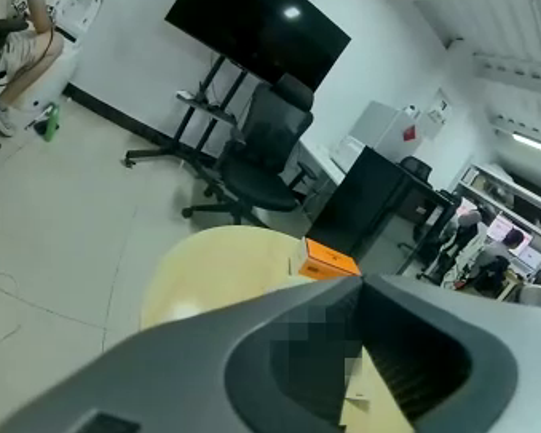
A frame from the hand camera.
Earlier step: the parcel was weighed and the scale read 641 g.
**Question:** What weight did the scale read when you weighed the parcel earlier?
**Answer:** 641 g

**Question:** depth of the table @ column 211, row 266
(in m)
**Answer:** Close to 0.67 m.

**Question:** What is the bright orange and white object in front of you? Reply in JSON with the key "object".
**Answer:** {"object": "box"}

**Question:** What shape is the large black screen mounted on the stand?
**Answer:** The screen is rectangular.

**Question:** What is the distance between the camera and the orange box @ column 326, row 259? (in m)
**Answer:** About 0.73 m.

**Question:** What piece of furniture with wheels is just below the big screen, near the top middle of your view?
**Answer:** An office chair

